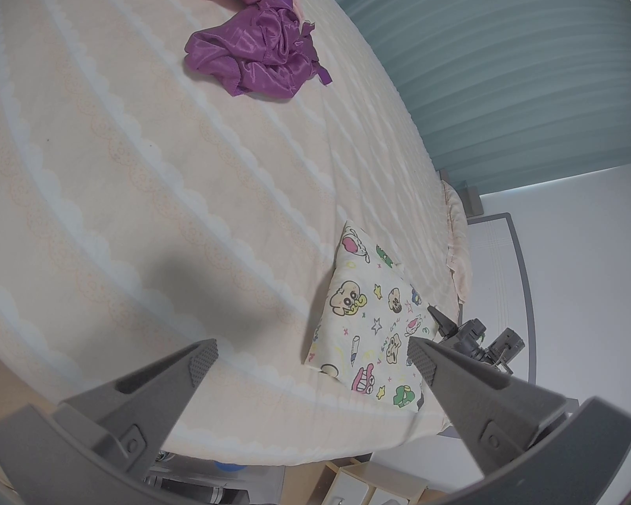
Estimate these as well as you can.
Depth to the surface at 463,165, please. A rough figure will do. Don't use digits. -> one hundred thirty-nine centimetres
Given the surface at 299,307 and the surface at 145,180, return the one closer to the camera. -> the surface at 145,180
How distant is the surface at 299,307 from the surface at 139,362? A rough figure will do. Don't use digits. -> fifteen centimetres
